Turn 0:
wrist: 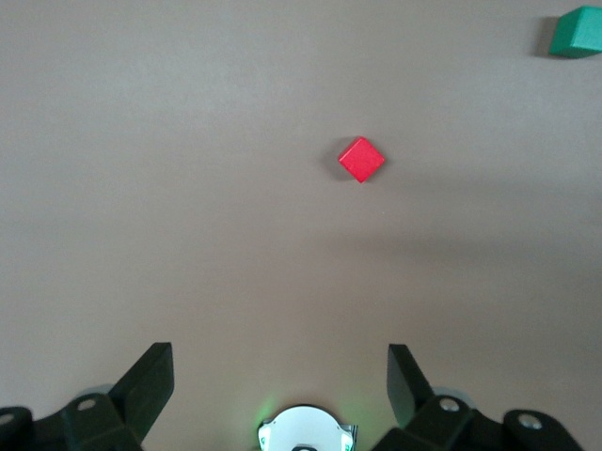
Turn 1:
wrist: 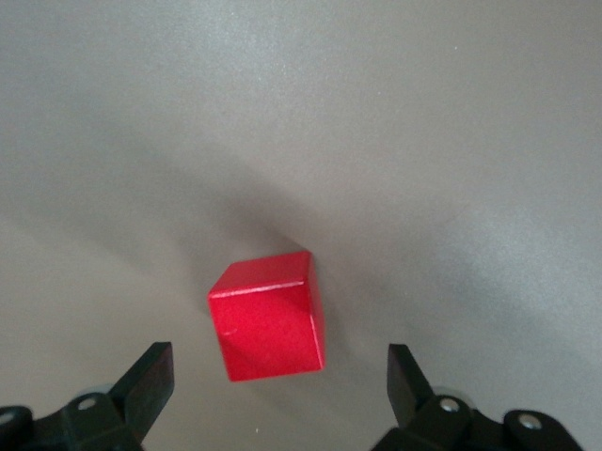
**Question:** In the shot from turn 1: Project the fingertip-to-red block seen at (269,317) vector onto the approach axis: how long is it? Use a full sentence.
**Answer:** The gripper's remaining advance to be level with the red block seen at (269,317) is 0.9 centimeters.

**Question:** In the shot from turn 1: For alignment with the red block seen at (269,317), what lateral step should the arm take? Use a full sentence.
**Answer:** Compared with the fingertips, the red block seen at (269,317) sits off to the side by 0.6 centimeters left.

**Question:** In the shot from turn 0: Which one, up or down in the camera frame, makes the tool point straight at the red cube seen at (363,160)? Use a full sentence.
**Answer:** Per the wrist feed, pointing the jaws at the red cube seen at (363,160) needs a move up.

